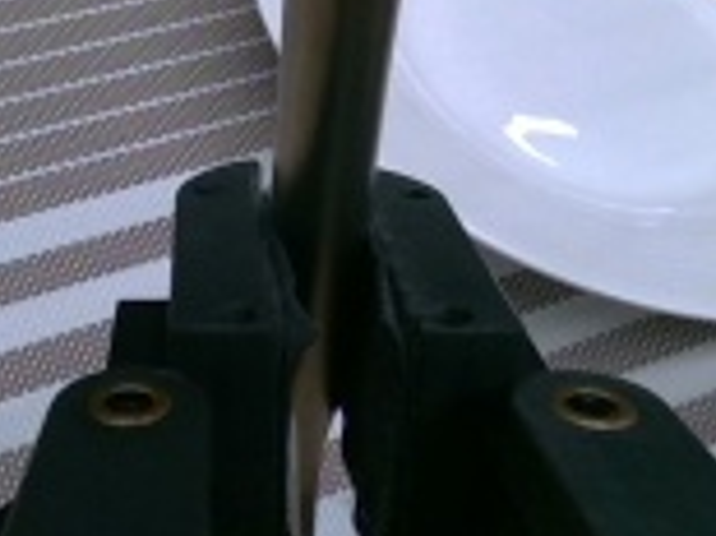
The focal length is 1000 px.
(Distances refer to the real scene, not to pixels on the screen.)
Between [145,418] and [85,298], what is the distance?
0.169 meters

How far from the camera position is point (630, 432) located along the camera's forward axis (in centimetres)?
7.3

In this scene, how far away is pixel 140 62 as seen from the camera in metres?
0.273

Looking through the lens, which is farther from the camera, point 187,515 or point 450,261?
point 450,261

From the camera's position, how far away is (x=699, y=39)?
0.315 m

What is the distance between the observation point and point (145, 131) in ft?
0.853

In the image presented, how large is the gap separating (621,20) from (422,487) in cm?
25.7

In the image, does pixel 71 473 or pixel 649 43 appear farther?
pixel 649 43

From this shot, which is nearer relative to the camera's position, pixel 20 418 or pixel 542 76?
pixel 20 418

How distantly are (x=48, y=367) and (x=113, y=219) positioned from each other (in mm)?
43

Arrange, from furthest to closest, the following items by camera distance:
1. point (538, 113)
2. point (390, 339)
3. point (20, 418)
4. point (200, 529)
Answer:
point (538, 113), point (20, 418), point (390, 339), point (200, 529)

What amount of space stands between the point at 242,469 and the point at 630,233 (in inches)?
7.03

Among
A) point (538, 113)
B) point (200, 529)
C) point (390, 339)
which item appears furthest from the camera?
point (538, 113)

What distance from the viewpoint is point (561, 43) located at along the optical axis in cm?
30.0

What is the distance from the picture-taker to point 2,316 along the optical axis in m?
0.223

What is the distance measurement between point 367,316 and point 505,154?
185 mm

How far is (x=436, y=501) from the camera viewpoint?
0.084 m

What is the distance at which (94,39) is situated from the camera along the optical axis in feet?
0.896

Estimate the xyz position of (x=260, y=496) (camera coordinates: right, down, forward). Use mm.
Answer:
(-8, 18, 81)

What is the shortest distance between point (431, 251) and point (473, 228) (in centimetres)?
13.2

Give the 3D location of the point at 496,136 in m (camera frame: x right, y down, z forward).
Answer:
(0.036, -0.036, 0.274)

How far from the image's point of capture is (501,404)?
80mm

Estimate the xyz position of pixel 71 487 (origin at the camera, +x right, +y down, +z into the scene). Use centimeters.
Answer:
(-1.8, 1.4, 6.2)
